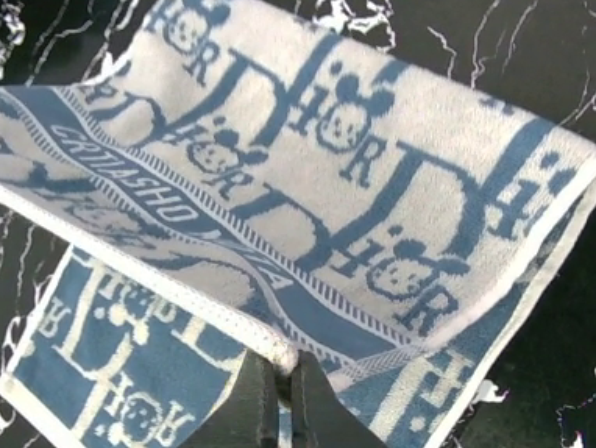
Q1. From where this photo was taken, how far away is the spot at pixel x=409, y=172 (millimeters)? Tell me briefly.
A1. The camera is 284 mm from the spot at pixel x=409, y=172.

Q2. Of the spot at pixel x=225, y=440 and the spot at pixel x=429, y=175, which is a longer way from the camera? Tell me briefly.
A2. It's the spot at pixel x=429, y=175.

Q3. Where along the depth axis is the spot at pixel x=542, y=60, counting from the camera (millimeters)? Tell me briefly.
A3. Looks like 279 mm.

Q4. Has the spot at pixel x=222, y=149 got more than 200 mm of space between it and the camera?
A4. yes

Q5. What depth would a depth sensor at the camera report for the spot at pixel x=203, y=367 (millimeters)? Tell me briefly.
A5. 314 mm from the camera.

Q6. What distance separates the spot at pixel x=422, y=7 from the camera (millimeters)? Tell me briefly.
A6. About 313 mm from the camera.

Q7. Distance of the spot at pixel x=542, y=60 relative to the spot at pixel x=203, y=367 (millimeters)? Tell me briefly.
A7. 219 mm or so.

